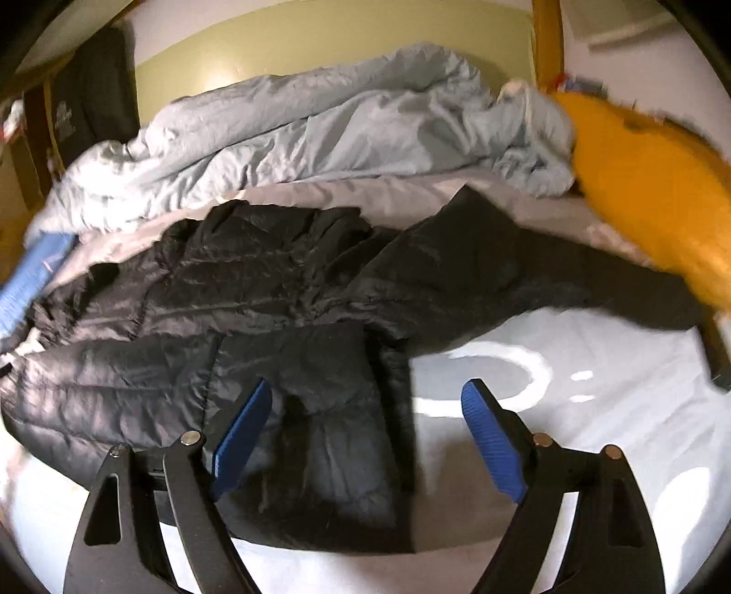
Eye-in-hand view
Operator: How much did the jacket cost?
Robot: The photo can't tell me what the jacket cost.
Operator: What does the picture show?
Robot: A black puffer jacket lies spread out on a bed with rumpled grey bedding behind it, seen between the two jaws of a gripper.
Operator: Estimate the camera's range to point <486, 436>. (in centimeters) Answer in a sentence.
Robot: Point <486, 436> is at a depth of 8.5 cm.
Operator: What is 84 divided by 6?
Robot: It's 14.
